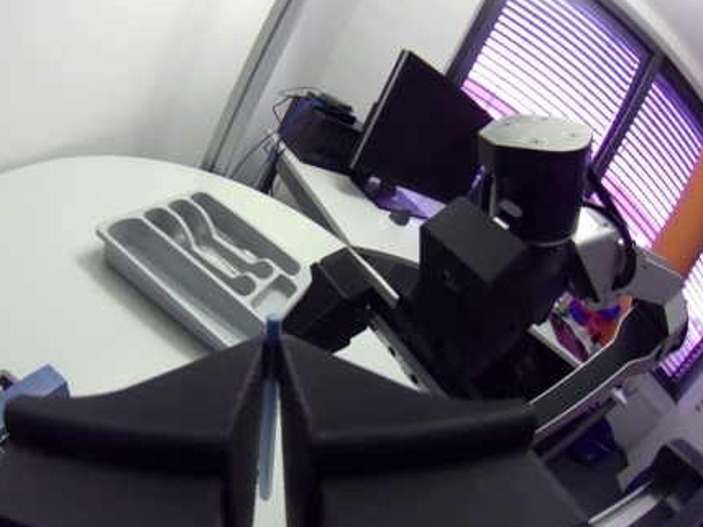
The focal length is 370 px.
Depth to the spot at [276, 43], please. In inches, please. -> 30.4 in, roughly.
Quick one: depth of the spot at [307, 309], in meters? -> Depth: 0.191 m.
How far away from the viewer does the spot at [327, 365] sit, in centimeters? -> The camera is 7.5 cm from the spot at [327, 365].
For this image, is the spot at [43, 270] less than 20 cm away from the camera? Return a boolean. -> false
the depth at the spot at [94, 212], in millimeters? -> About 543 mm from the camera.
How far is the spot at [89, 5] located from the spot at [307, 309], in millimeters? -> Just about 731 mm.
